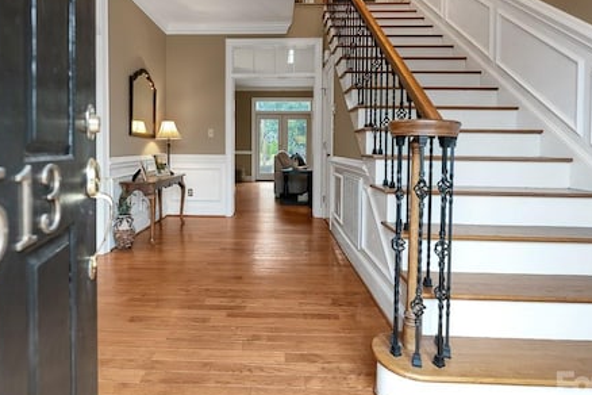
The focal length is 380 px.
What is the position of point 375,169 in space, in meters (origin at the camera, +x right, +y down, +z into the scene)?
(0.49, -0.19, 2.47)

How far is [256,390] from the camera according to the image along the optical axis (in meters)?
1.63

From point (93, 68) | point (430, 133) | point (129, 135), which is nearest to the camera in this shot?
point (93, 68)

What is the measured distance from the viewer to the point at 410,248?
1568 mm

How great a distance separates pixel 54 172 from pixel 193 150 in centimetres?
461

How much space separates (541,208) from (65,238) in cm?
232

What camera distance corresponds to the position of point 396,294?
1.64 m

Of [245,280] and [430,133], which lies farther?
[245,280]

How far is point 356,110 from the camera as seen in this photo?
3045 mm

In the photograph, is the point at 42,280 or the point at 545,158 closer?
the point at 42,280

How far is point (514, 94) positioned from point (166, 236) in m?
3.45

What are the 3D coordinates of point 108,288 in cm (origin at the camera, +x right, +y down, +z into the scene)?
(-130, 62, 259)

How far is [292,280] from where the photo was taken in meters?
2.88

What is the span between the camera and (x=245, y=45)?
196 inches

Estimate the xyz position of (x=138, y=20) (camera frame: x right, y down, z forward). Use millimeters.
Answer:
(-1755, -1961, 3914)

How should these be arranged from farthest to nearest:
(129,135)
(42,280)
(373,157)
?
1. (129,135)
2. (373,157)
3. (42,280)

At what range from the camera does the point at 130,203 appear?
149 inches

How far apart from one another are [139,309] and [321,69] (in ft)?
12.7

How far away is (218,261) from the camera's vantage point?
326 centimetres

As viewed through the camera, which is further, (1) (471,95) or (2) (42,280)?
(1) (471,95)

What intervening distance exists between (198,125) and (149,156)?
38.7 inches

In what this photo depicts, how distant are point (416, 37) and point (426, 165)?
2.22 meters

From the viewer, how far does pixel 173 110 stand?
5021 millimetres
